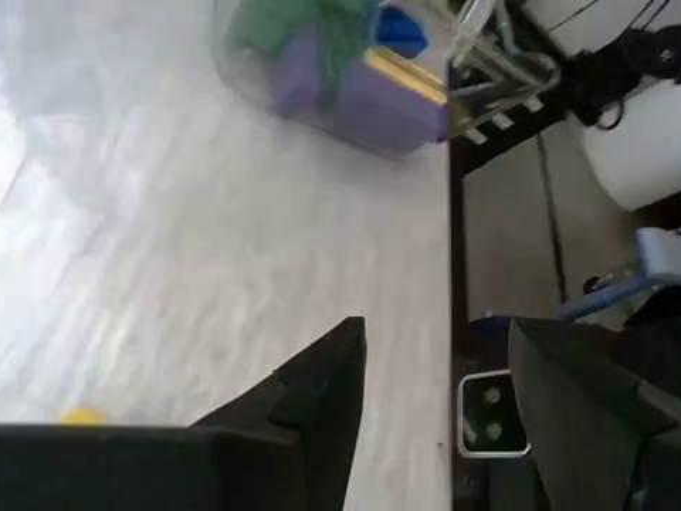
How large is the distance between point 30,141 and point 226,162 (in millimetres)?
77

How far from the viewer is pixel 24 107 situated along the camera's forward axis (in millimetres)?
186

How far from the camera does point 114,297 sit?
18.0 cm

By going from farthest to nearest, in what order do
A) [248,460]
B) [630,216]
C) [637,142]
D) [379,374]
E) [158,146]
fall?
[630,216] > [637,142] > [379,374] > [158,146] > [248,460]

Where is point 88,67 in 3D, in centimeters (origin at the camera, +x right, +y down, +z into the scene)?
(-10.7, -8.0, 20.7)

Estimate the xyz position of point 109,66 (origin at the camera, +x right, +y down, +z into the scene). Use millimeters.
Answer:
(-101, -84, 213)

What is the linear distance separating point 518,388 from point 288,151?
0.646 ft

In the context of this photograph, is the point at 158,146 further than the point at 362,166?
No

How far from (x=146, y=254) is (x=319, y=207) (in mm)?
96

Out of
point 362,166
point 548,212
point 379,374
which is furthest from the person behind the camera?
point 548,212

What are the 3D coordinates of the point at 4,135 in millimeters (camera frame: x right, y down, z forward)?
(-122, -44, 179)

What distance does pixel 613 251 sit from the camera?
262.9 centimetres

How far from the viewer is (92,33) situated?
0.21 meters

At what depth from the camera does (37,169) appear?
0.18 m

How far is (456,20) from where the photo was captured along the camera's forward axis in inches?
16.64

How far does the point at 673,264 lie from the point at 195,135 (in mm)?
833

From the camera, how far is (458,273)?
0.31 meters

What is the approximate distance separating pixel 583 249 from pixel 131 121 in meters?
2.61

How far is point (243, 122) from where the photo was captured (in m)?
0.25

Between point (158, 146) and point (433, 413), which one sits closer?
point (158, 146)

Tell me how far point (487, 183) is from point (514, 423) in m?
1.89

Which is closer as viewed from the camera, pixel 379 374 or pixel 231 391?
pixel 231 391

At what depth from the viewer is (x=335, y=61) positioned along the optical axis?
245 mm
